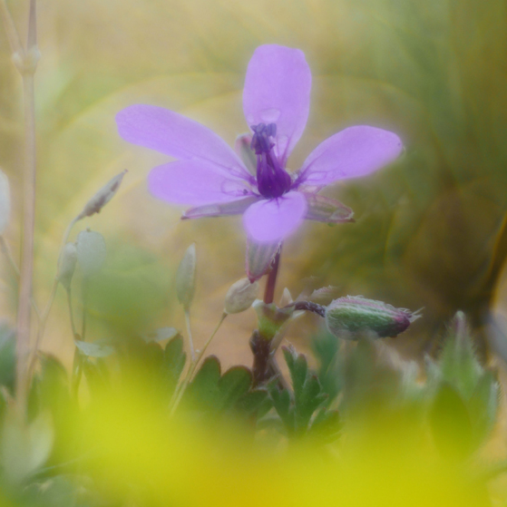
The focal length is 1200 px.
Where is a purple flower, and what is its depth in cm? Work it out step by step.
Pixel: (258, 153)
Opposite edges: (124, 140), (399, 153)
Size in the image = sqrt((399 - 124)^2 + (153 - 140)^2) = 275 px
Actual size ≈ 1.5 cm
Depth = focal length * actual size / size in the image = 1200 * 1.5 / 275 = 6.5 cm
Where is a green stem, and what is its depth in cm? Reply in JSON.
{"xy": [195, 365], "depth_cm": 6.9}
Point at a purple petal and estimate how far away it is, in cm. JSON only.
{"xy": [175, 136], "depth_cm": 6.8}
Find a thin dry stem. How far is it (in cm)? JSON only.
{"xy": [28, 188], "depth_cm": 6.2}
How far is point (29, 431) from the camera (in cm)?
6.3
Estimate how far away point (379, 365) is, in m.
0.069
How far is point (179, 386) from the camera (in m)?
0.069
